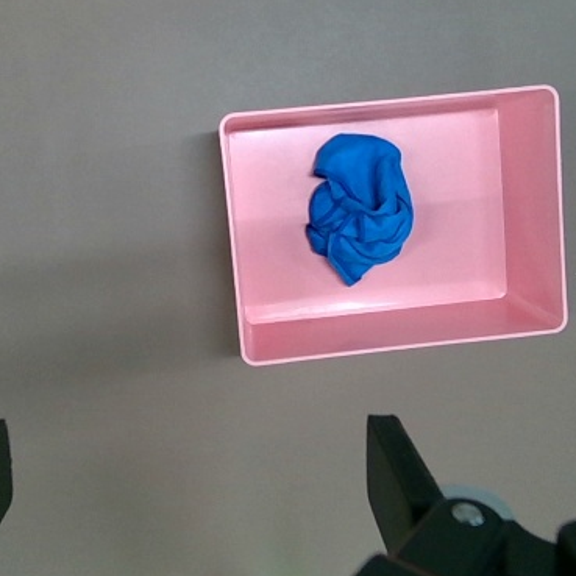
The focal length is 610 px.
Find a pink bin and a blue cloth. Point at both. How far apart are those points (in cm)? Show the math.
Pink bin: at (476, 275), depth ≈ 67.3 cm
Blue cloth: at (361, 206), depth ≈ 62.4 cm
Difference across the image ≈ 16.0 cm
Depth difference = 67.3 - 62.4 = 4.9 cm
Distance = √(difference across the image² + depth difference²) = √(16.0² + 4.9²) = 16.7 cm
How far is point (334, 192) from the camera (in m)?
0.638
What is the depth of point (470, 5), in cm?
64.3
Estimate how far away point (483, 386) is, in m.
0.688
